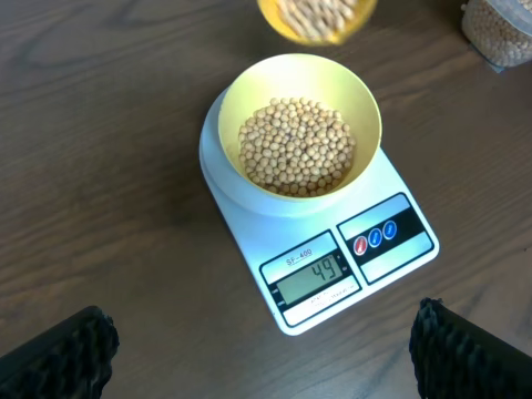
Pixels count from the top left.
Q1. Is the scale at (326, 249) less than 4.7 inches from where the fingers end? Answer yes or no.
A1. No.

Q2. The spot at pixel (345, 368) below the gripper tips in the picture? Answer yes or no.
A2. Yes.

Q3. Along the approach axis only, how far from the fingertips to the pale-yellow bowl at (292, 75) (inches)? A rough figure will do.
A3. 9 inches.

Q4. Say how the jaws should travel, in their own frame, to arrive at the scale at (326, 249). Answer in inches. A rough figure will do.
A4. Right: 2 inches, down: 4 inches, forward: 7 inches.

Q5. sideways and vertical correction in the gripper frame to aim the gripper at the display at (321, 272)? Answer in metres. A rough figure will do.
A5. Right: 0.05 metres, down: 0.11 metres.

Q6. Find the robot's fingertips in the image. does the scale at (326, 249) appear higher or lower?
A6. Higher.

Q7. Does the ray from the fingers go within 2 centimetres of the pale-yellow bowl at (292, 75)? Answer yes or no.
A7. No.

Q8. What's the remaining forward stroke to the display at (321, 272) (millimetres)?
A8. 167 millimetres.

